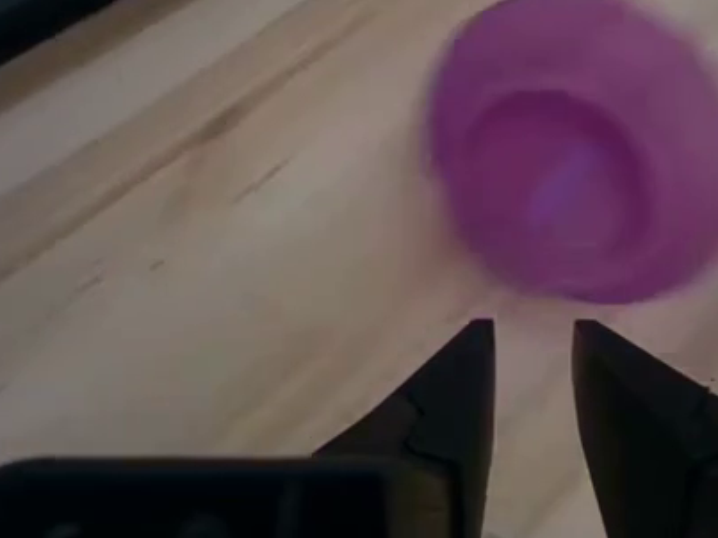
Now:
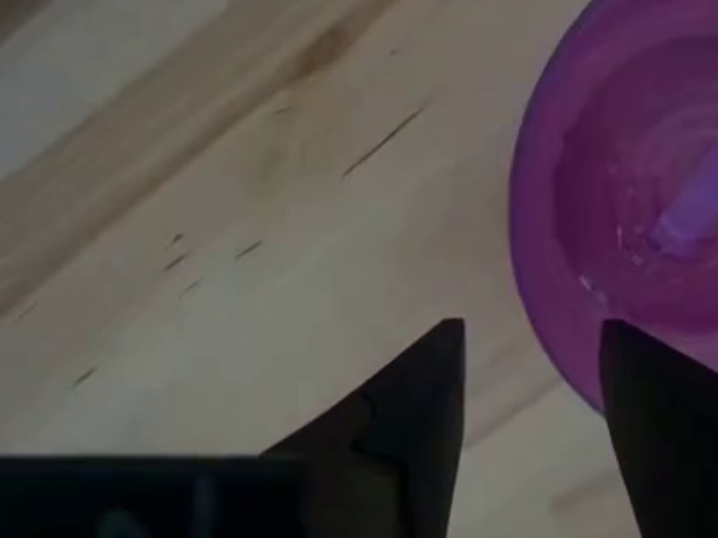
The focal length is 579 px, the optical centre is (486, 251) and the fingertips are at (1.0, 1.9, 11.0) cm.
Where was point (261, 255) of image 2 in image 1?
[168, 266]
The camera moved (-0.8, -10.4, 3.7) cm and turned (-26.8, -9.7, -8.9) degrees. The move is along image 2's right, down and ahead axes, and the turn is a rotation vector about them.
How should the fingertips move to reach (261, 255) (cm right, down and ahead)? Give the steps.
In image 1: (168, 266)
Lens distortion: small
Without the rotation = (168, 266) rotated by (26.8, 9.7, 8.9) degrees = (281, -59)
Disparity in y = -59 - 255 = -314 px
Pixels from centre = -59 - 251 = -310 px
Depth = (focal length * move down - pixels from centre * move ahead) / disparity = (579 * (-10.4) - (-310) * 3.7) / (-314) = (-6021.6 - (-1147)) / (-314) = -4874.6 / (-314) = 15.5 cm
Right of the camera = (x - centre x) * depth / focal length = (261 - 486) * 15.5 / 579 = -6.0 cm
Down from the camera = (y - centre y) * depth / focal length = (255 - 251) * 15.5 / 579 = 0.1 cm
From the fingertips = (right, down, depth) - fingertips = (-6.0, 0.1, 15.5) - (1.0, 1.9, 11.0) = (-7.0, -1.8, 4.5) cm
Is that point where the fingertips would close? no
